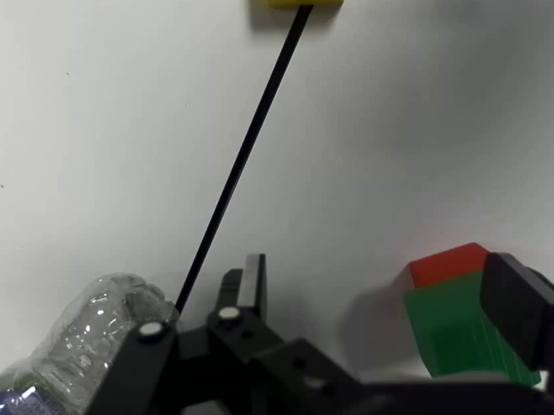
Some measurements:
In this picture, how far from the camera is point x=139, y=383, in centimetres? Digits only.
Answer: 9
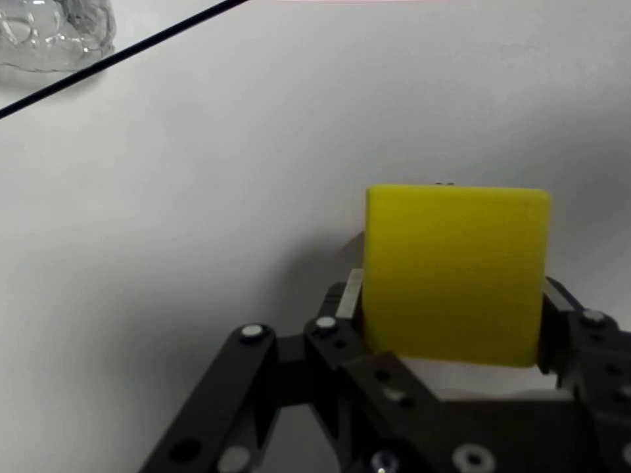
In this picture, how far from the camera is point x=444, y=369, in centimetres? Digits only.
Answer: 28
